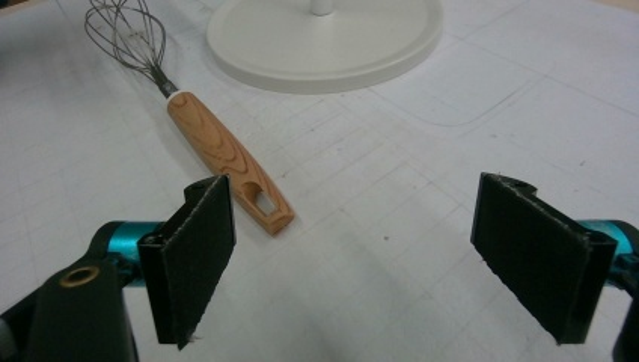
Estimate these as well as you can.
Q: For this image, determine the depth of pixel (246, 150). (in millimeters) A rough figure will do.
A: 187
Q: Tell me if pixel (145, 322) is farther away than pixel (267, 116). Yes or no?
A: No.
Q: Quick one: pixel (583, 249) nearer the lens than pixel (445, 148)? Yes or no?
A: Yes.
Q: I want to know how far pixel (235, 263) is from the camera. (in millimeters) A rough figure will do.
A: 157
